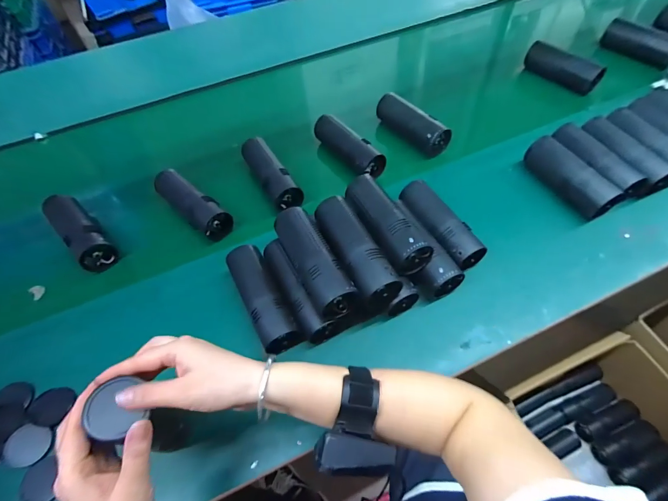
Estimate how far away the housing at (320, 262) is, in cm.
44.7
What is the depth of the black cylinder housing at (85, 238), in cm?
56.0
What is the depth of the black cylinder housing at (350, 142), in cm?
63.7
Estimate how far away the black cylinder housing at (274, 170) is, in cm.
60.6
